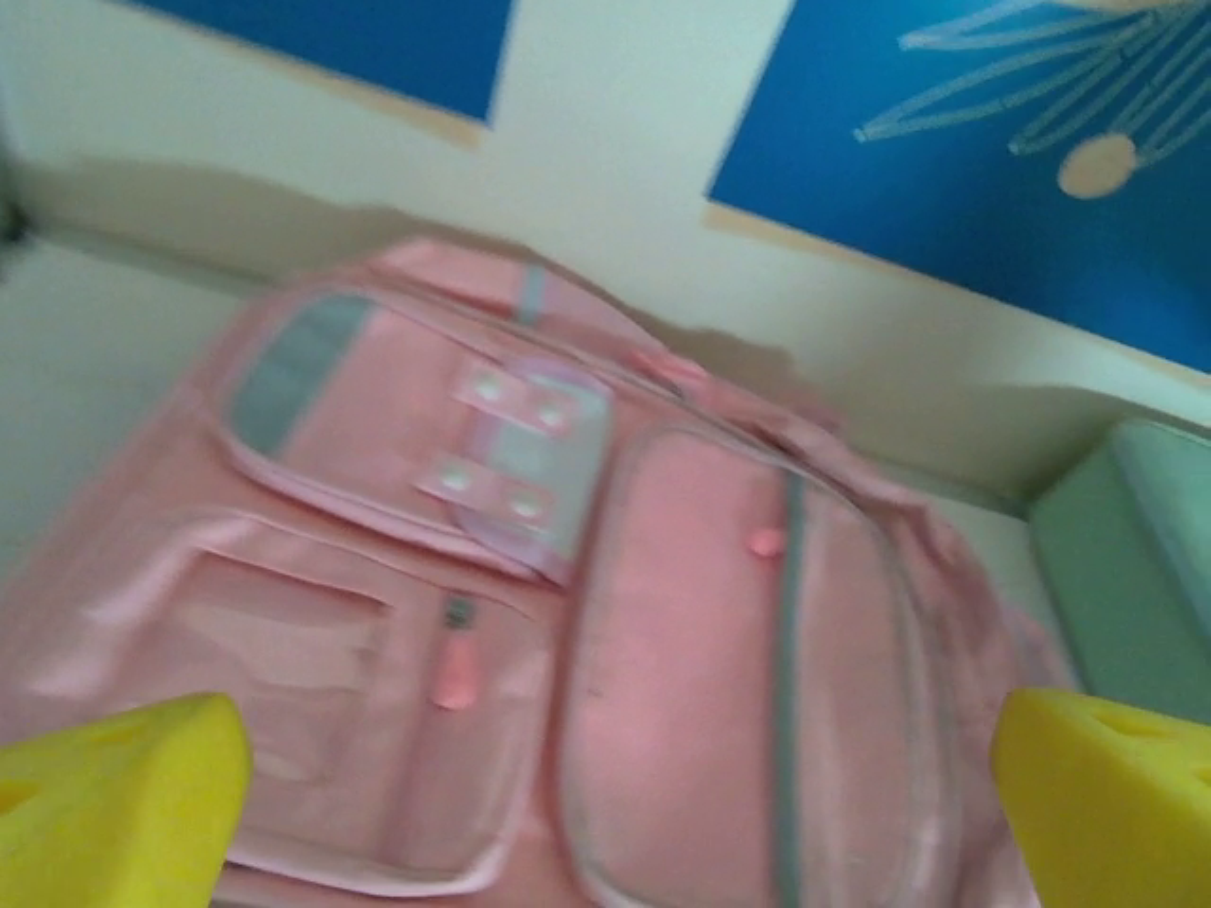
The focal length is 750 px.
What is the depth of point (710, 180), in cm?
40.7
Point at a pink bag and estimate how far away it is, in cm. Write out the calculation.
Location: (570, 625)
Endpoints: (21, 574), (982, 574)
Size in pixels = 982 − 21 = 961 px
Actual size ≈ 41.3 cm
Depth = focal length × actual size / size in pixels = 750 × 41.3 / 961 = 32.2 cm
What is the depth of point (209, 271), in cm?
44.3
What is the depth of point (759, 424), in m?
0.42
